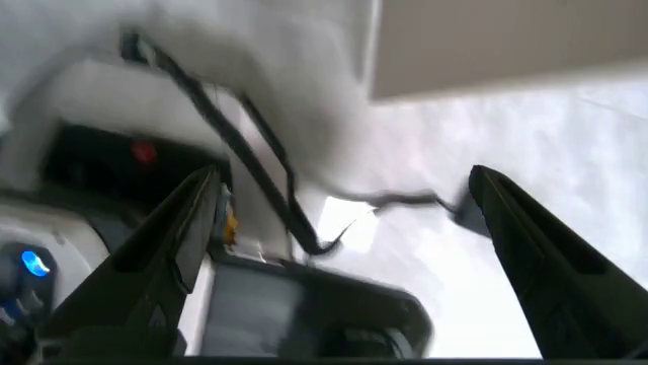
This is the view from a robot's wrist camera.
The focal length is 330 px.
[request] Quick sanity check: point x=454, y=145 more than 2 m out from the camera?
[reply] No
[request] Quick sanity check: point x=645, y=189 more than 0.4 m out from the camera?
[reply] Yes
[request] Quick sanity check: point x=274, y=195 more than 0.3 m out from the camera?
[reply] Yes
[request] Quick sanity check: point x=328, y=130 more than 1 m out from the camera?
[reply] No
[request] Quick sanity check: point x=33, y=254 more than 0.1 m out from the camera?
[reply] Yes
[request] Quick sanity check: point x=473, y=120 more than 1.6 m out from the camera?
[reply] No
